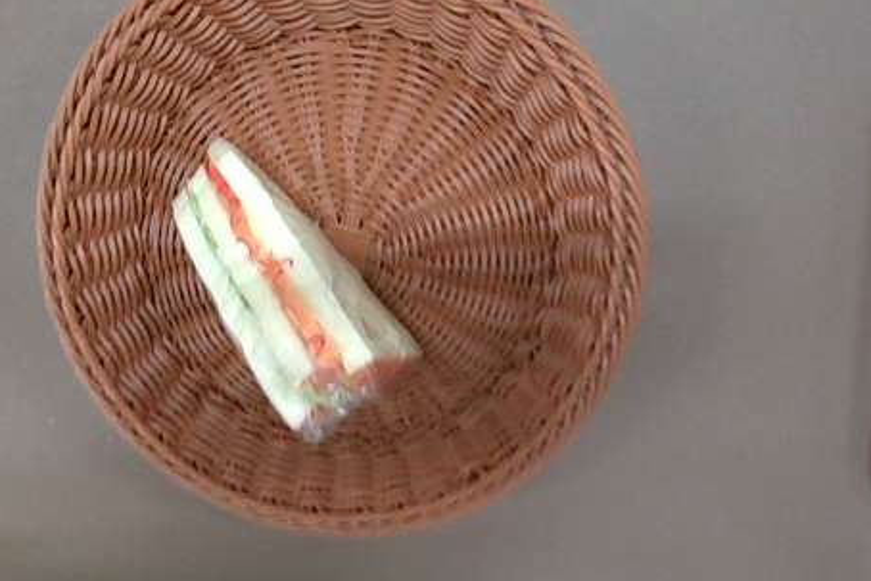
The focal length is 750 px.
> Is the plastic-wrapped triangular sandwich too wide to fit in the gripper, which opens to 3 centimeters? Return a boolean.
True
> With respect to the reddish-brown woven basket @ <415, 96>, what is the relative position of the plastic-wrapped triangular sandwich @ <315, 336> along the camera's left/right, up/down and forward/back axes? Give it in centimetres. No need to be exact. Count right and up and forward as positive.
-4, -12, -6
